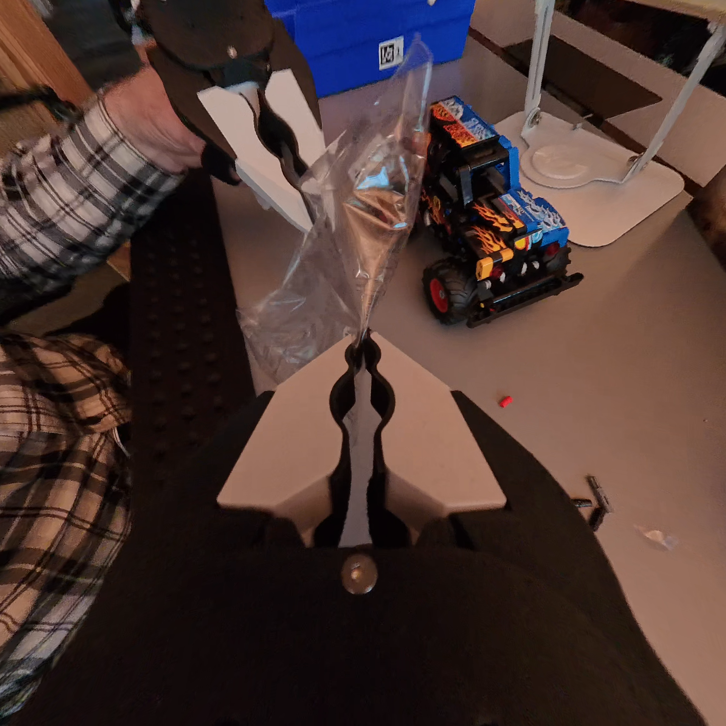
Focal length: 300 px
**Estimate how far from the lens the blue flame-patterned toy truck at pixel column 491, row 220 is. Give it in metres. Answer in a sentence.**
Seen from the camera, the blue flame-patterned toy truck at pixel column 491, row 220 lies at a depth of 0.22 metres.

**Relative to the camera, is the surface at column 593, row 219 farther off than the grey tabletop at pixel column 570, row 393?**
yes

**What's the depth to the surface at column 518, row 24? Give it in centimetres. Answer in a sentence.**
The camera is separated from the surface at column 518, row 24 by 55 centimetres.

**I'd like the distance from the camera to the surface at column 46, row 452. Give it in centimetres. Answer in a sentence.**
The camera sees the surface at column 46, row 452 at a depth of 24 centimetres.

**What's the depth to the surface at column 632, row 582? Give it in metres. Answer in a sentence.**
From the lens, the surface at column 632, row 582 is about 0.19 metres away.

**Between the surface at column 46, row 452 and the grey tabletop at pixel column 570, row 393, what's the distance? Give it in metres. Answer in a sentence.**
The grey tabletop at pixel column 570, row 393 lies at a distance from the surface at column 46, row 452 of about 0.42 metres.

